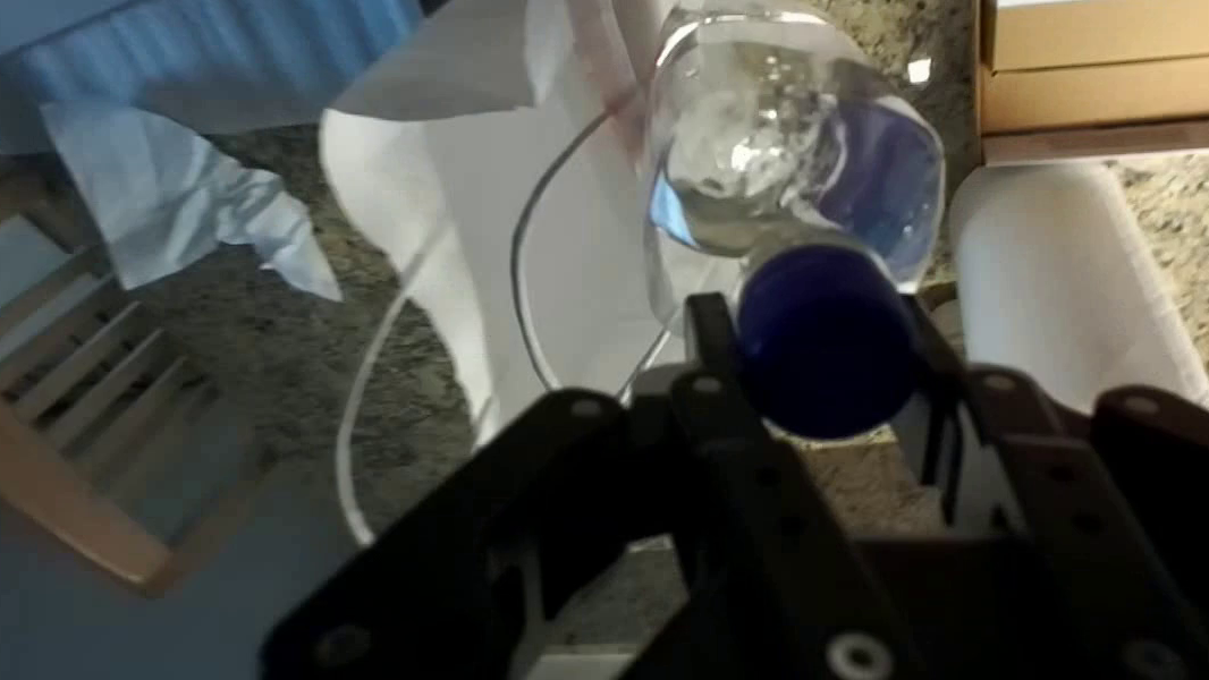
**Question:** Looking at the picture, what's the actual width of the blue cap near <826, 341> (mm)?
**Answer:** 29 mm.

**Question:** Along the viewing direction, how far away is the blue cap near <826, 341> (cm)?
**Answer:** 13.9 cm.

